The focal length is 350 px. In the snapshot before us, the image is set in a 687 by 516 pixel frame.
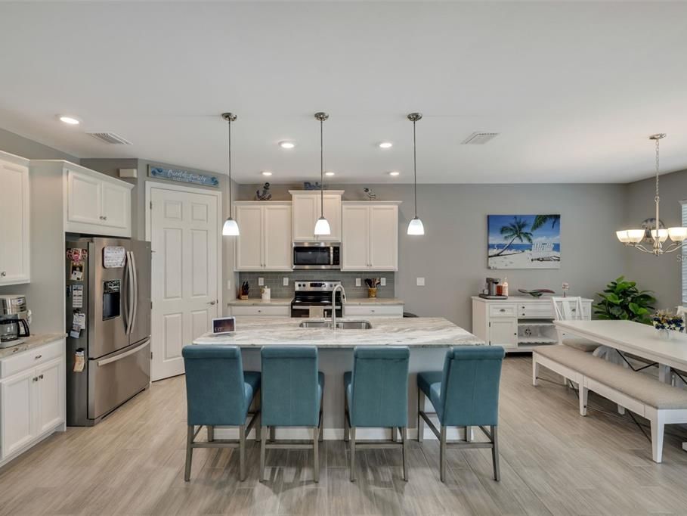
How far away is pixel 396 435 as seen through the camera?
2.90 m

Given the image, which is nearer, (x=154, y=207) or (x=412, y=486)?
(x=412, y=486)

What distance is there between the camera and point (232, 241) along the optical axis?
5210 millimetres

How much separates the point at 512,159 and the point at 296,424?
392 cm

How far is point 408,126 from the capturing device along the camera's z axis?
3.22m

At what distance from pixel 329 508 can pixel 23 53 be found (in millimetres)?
3267

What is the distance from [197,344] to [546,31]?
289cm

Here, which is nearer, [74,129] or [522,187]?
[74,129]

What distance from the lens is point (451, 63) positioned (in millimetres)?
2167

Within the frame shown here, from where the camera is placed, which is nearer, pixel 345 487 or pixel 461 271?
pixel 345 487

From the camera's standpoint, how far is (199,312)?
4662 millimetres

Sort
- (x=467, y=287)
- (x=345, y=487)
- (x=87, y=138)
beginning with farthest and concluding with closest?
(x=467, y=287)
(x=87, y=138)
(x=345, y=487)

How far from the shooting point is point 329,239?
17.5 ft

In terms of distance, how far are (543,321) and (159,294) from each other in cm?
553

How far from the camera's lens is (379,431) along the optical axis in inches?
116

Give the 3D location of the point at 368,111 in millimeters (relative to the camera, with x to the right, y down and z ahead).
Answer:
(199, -1192, 2868)

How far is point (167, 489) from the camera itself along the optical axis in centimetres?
234

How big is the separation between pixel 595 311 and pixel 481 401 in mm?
4535

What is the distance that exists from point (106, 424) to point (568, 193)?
23.0 ft

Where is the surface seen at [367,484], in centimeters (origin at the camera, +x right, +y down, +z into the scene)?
(16, 156, 242)

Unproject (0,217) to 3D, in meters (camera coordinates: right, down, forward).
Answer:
(-2.79, -0.33, 2.76)

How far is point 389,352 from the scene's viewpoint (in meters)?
2.35

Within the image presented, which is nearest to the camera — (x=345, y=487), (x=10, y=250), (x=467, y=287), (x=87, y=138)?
(x=345, y=487)
